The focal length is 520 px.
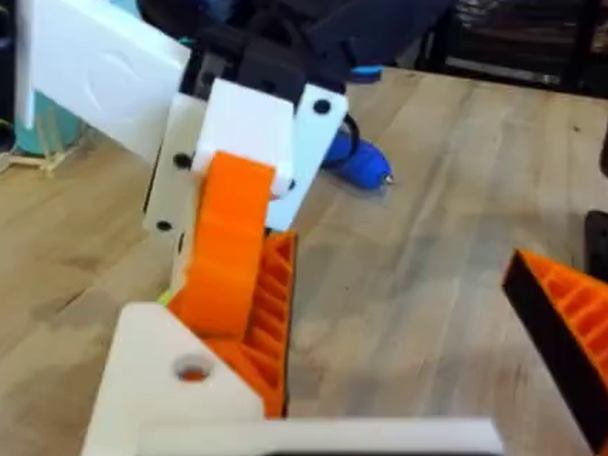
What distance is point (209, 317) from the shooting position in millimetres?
129

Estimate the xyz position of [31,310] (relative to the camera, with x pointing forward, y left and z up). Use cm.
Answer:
(39.3, 21.6, -6.6)

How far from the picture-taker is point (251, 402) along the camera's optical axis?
0.306 ft

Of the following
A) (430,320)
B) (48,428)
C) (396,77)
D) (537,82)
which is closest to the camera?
(48,428)

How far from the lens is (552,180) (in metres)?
0.62

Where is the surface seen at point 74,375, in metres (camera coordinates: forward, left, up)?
(0.344, 0.159, -0.103)

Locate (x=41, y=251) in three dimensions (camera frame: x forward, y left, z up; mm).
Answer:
(458, 241, -21)

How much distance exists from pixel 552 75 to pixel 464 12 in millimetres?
371

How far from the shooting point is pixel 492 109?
2.640 ft

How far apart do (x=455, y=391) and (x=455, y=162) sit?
360 millimetres

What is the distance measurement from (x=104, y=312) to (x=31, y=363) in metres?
0.07

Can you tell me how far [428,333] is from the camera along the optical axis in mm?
402

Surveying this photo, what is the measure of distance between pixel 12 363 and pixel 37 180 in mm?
276

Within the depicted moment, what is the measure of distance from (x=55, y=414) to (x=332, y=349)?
0.19 metres

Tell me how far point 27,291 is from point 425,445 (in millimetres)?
414

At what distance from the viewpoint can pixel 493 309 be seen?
431 mm

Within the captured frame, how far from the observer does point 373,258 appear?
18.81 inches

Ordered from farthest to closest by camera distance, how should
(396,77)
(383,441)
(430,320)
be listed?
(396,77), (430,320), (383,441)

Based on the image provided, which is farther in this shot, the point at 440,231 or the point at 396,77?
the point at 396,77

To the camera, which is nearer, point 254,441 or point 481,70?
point 254,441

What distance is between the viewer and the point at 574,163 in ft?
2.18

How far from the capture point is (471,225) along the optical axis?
533 mm

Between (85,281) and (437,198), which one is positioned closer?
(85,281)
